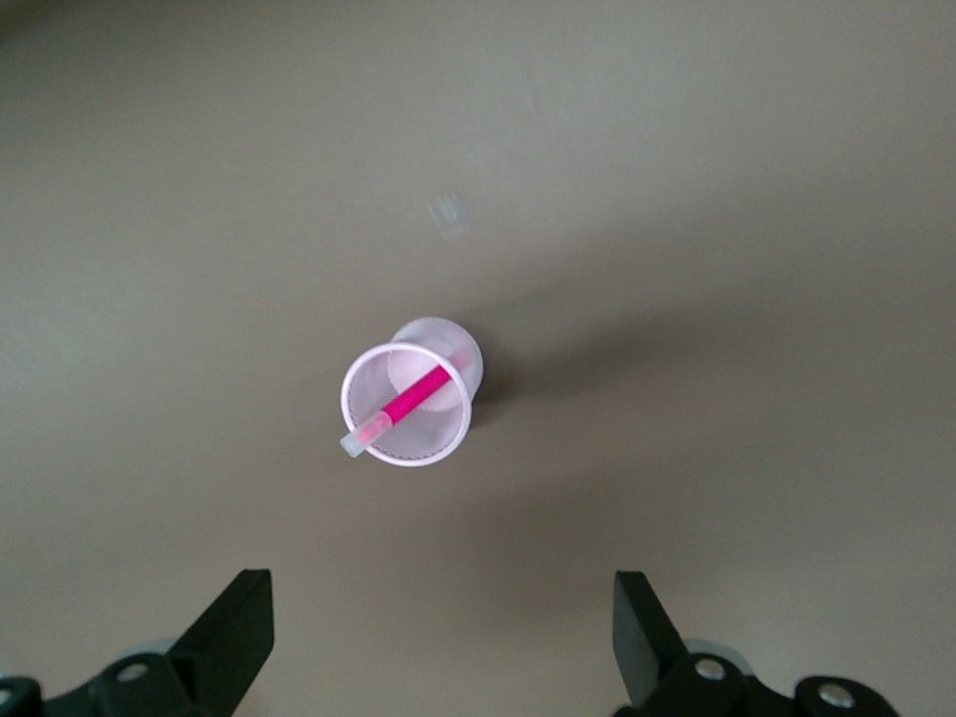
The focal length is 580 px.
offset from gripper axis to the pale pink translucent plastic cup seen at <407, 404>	left: 1.7 inches; up: 0.6 inches
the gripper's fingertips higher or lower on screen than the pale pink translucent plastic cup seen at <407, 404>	lower
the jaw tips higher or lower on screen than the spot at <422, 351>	lower
